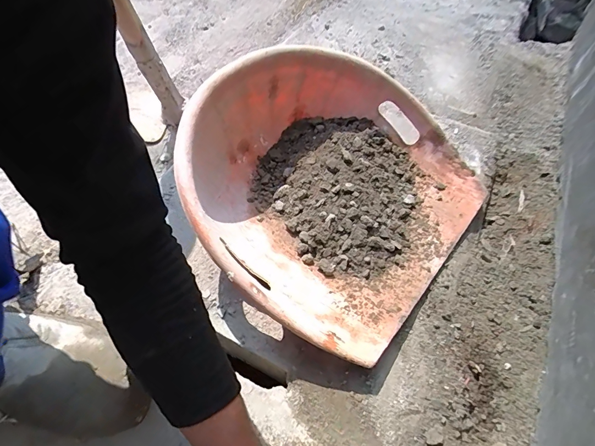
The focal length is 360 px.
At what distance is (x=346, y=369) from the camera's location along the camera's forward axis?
0.447 meters

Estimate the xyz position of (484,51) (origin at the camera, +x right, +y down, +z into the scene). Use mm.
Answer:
(498, -457, 954)

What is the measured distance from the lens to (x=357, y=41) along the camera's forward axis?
3.076ft

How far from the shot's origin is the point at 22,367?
0.376m

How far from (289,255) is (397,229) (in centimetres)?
17.2

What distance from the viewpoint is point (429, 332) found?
1.574ft

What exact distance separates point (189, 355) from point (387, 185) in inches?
15.87

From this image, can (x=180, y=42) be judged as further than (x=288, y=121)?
Yes

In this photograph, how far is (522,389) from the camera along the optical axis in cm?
43.7

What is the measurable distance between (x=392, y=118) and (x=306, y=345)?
1.620 ft

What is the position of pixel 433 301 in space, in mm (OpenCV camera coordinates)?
(190, 111, 503)

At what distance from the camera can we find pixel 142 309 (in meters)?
0.305

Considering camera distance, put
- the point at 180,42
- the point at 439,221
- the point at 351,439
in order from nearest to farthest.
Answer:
the point at 351,439
the point at 439,221
the point at 180,42

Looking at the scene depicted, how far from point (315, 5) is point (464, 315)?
94.3 centimetres

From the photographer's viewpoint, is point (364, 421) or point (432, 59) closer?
point (364, 421)

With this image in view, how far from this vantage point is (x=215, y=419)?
0.315m

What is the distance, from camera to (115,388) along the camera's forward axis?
1.258 ft

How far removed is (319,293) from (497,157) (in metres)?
0.464

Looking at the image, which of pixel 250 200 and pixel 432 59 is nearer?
pixel 250 200

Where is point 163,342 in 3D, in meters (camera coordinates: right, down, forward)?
(-0.116, 0.103, 0.310)

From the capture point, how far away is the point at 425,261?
531mm

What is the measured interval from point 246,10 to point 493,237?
3.075 ft

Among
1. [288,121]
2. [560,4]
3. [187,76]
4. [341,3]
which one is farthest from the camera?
[560,4]
